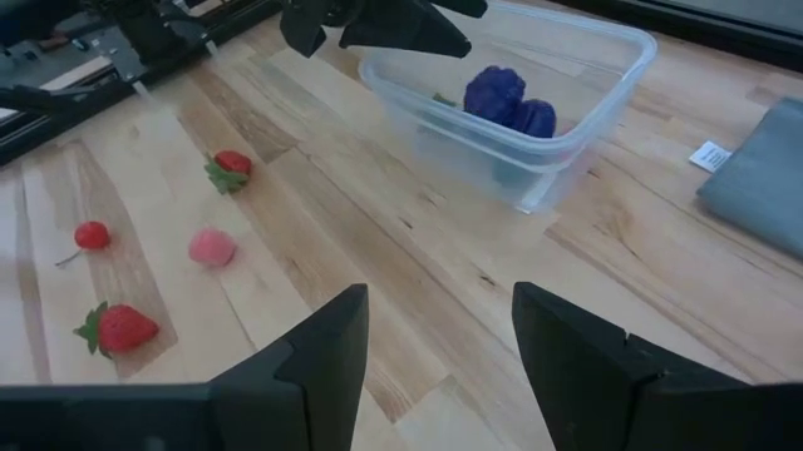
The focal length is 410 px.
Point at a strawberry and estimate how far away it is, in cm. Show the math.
Position in the image: (116, 330)
Endpoints: (99, 307), (132, 349)
Span in pixels = √((132 − 99)² + (349 − 307)²) = 53 px
Actual span ≈ 3.8 cm
Depth = focal length × actual span ÷ span in pixels = 410 × 3.8 ÷ 53 = 29.4 cm
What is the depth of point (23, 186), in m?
0.461
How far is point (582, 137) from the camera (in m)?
0.216
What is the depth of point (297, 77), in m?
0.474
